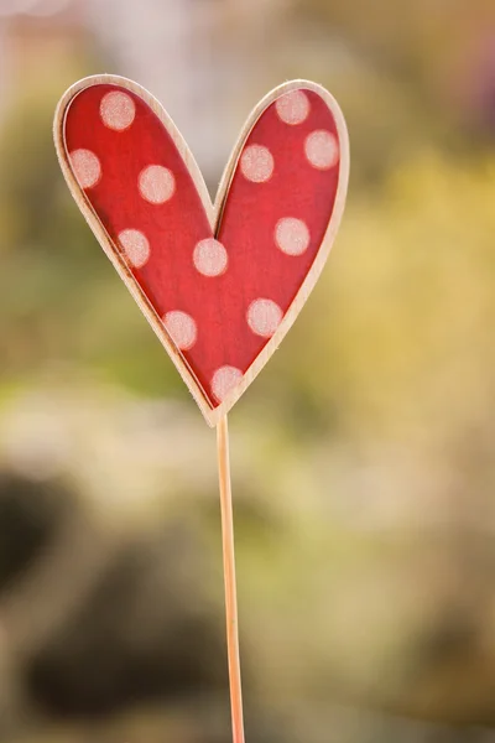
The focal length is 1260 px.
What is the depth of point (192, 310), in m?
0.324
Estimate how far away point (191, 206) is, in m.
0.321
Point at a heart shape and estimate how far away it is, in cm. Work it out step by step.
Location: (201, 242)
Edge pixels: (124, 78), (280, 341)
Span in pixels = sqrt((280 - 124)^2 + (341 - 78)^2) = 306 px
Actual span ≈ 7.8 cm
Depth = focal length * actual span / span in pixels = 1260 * 7.8 / 306 = 32.1 cm
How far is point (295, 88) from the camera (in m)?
0.318
